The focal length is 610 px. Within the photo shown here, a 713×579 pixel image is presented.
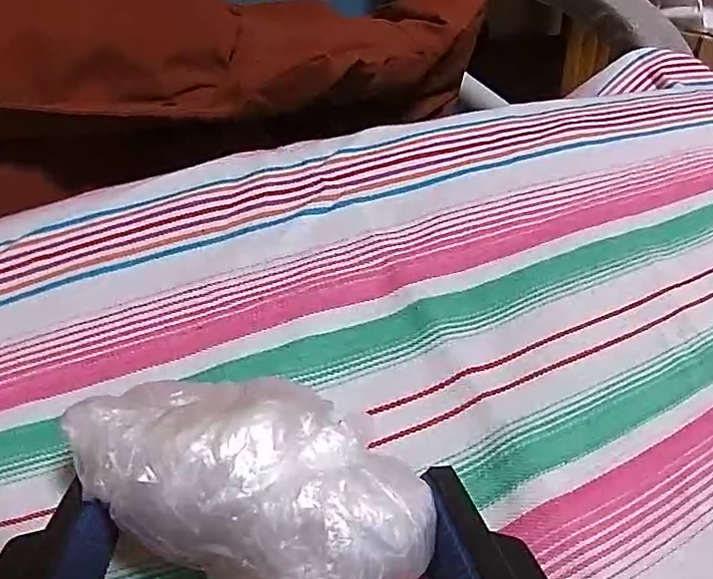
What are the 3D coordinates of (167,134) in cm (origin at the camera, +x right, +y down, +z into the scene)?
(-8.2, -7.0, 25.8)

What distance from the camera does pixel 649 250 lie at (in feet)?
0.595

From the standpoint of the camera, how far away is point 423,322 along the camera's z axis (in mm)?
157

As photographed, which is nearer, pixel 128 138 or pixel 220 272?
pixel 220 272

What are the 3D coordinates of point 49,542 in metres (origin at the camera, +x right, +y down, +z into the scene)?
(-0.047, 0.039, 0.081)

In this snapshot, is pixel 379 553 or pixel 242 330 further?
pixel 242 330

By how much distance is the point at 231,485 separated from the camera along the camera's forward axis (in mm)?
90

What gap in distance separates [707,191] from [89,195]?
0.758 ft

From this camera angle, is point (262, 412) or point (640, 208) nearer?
point (262, 412)

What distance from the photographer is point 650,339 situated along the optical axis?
0.155 m

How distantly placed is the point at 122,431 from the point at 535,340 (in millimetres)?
104

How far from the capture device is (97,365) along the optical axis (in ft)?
0.468

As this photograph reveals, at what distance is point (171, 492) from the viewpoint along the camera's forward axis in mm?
90

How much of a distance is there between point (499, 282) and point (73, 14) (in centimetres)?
25.7

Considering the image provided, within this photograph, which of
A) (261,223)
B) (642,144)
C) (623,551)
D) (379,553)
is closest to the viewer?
(379,553)

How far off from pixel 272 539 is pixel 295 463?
13 millimetres

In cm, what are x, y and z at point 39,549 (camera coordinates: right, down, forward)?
(-4.7, 4.0, 7.8)

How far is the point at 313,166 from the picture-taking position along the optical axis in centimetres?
20.9

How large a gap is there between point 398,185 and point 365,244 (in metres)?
0.032

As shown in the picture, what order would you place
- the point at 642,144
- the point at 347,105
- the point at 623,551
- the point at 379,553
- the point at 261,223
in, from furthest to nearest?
1. the point at 347,105
2. the point at 642,144
3. the point at 261,223
4. the point at 623,551
5. the point at 379,553

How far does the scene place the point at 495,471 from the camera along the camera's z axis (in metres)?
0.128

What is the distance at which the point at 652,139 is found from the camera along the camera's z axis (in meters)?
0.233

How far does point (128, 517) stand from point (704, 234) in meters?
0.196
